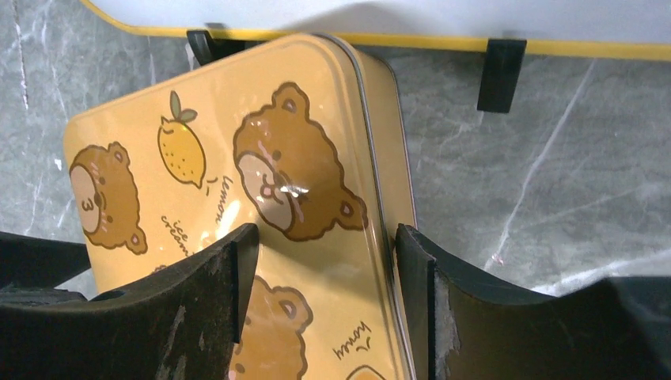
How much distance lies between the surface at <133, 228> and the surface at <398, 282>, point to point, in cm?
about 15 cm
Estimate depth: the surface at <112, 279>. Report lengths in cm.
about 20 cm
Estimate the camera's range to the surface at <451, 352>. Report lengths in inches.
about 3 in
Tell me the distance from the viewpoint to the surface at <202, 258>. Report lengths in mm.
about 104 mm
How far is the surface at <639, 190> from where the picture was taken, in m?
about 0.14 m
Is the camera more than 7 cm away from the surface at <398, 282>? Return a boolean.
true
